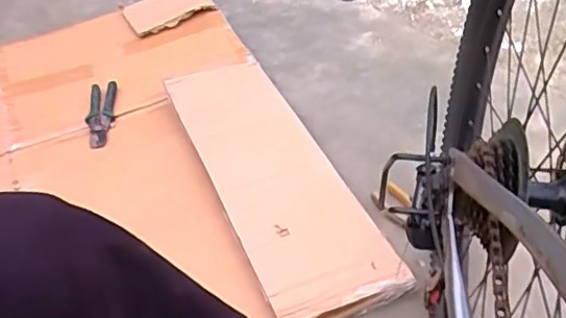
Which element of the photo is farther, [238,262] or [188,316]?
[238,262]

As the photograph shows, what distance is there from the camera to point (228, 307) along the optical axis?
1.721 ft

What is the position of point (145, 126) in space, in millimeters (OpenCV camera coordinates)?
(-256, -60, 1087)

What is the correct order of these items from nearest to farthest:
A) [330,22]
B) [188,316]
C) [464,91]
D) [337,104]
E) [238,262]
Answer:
1. [188,316]
2. [464,91]
3. [238,262]
4. [337,104]
5. [330,22]

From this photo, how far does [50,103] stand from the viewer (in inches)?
45.98

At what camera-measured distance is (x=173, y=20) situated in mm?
1262

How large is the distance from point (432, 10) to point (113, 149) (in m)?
0.768

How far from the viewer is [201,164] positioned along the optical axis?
964 mm

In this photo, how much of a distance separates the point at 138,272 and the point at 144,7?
969 millimetres

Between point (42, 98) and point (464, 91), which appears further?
point (42, 98)

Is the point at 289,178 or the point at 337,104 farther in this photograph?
the point at 337,104

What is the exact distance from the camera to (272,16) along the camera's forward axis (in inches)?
52.76

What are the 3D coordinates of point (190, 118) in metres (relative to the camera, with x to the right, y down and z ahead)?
(-0.169, -0.074, 1.065)

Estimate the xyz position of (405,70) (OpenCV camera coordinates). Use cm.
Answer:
(24.2, -17.4, 114.7)

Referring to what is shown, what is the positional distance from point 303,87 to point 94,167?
16.65 inches

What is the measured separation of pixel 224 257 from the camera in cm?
86.1

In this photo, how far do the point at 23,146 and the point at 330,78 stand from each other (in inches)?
23.69

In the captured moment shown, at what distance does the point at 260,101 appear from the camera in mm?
1072

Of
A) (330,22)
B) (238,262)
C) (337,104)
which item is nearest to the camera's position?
(238,262)

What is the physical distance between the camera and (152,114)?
1.114 meters

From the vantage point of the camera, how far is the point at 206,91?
1.085m

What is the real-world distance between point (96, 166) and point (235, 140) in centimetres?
26.9

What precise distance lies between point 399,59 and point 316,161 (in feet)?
1.220
